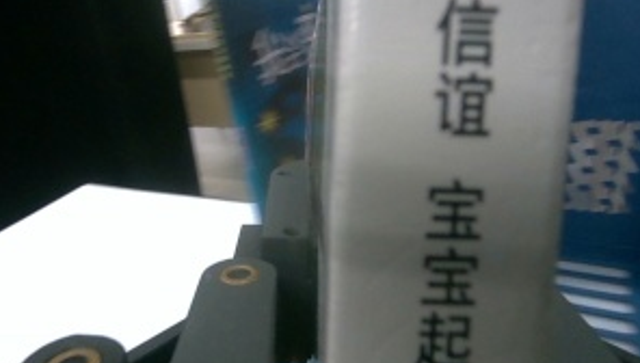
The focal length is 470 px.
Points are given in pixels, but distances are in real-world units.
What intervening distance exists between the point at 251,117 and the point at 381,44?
25.0 cm

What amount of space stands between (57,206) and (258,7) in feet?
1.868

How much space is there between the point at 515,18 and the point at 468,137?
0.44 inches

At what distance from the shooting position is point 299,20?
1.059 ft

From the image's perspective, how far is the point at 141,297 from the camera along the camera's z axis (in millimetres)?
479

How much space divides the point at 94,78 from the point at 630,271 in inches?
63.89

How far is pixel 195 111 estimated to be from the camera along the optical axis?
2055 mm

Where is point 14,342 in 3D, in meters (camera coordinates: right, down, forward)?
(-0.289, 0.153, 0.435)

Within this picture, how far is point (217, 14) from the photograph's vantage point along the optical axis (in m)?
0.254

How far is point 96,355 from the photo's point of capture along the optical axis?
56 mm

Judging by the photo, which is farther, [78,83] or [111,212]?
[78,83]

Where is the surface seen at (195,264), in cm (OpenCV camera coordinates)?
(-13.9, 9.3, 52.3)

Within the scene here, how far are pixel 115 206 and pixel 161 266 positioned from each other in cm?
20.4

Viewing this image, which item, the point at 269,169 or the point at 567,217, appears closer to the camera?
the point at 269,169

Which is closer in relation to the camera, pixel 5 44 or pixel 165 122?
pixel 5 44

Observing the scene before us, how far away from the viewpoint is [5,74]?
4.424 feet

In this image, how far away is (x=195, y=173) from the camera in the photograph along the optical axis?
5.789 feet

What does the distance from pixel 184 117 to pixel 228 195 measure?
0.618 meters

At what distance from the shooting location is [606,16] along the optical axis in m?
0.360

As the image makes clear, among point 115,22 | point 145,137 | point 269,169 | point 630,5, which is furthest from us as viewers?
point 145,137

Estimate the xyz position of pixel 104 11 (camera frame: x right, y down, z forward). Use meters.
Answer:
(-0.713, -0.563, 1.508)

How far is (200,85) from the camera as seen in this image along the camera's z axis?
198.7 centimetres

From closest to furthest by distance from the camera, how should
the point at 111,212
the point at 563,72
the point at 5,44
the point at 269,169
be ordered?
the point at 563,72
the point at 269,169
the point at 111,212
the point at 5,44
